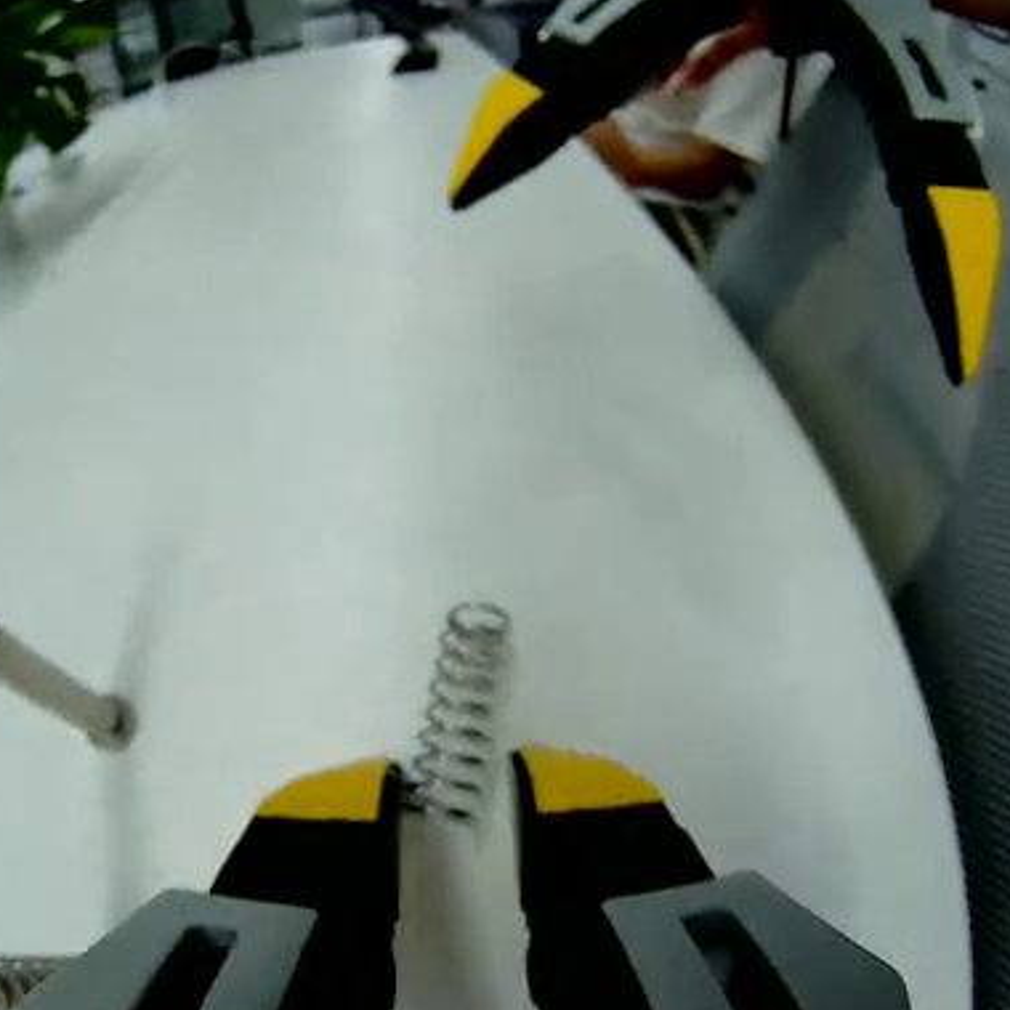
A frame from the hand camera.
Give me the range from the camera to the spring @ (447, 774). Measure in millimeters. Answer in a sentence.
The distance from the camera to the spring @ (447, 774) is 119 mm.
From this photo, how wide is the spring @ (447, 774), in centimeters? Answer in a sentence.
Edge to edge, the spring @ (447, 774) spans 1.5 cm.
